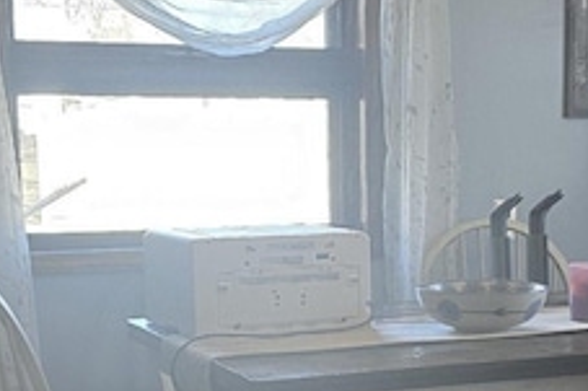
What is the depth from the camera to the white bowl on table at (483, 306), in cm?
289.1
